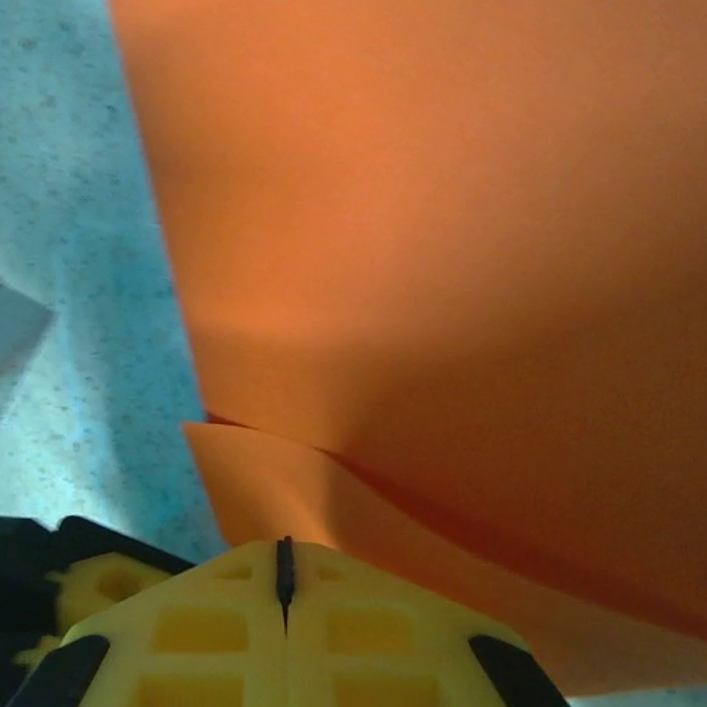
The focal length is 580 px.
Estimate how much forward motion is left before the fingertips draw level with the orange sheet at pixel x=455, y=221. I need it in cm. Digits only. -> 0.9
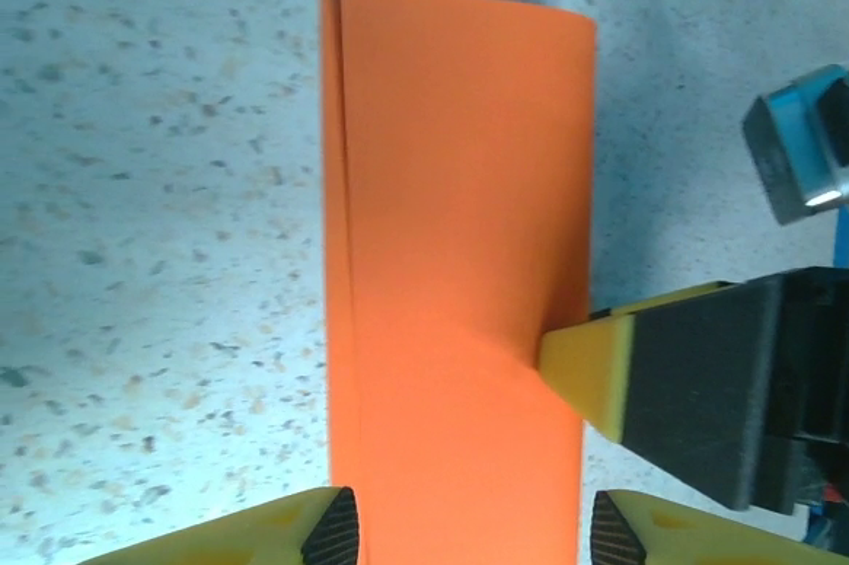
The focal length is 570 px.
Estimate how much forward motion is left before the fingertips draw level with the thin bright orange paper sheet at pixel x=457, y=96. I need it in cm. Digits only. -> 10.8
